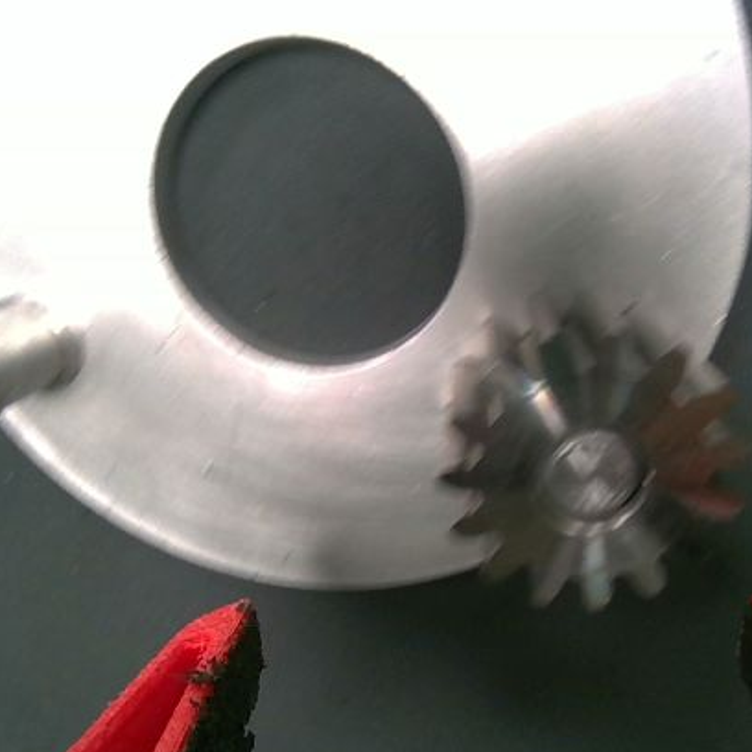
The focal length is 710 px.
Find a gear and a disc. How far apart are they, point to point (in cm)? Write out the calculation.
Gear: pixel (592, 441), depth ≈ 9.4 cm
Disc: pixel (596, 118), depth ≈ 10.3 cm
Gap in the image plane ≈ 4.7 cm
Depth gap = 10.3 − 9.4 = 0.9 cm
Distance = √(gap in the image plane² + depth gap²) = √(4.7² + 0.9²) = 4.8 cm
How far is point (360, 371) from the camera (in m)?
0.121
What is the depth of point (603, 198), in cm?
10.7
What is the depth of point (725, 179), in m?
0.106
